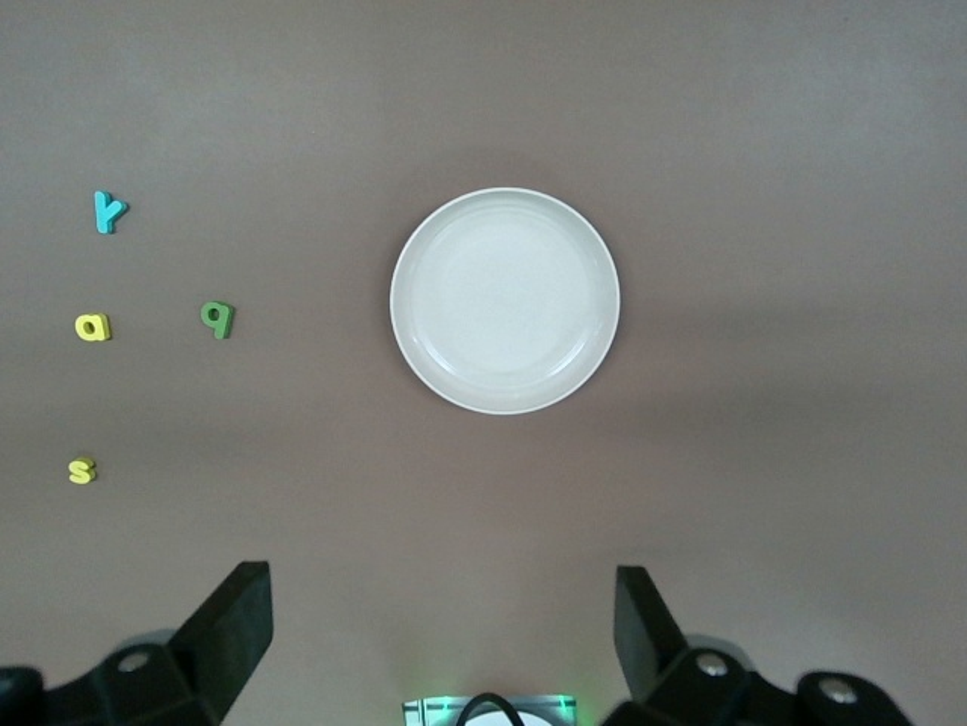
width of the beige plate?
A) 199 millimeters
B) 94 millimeters
C) 64 millimeters
D) 137 millimeters
A) 199 millimeters
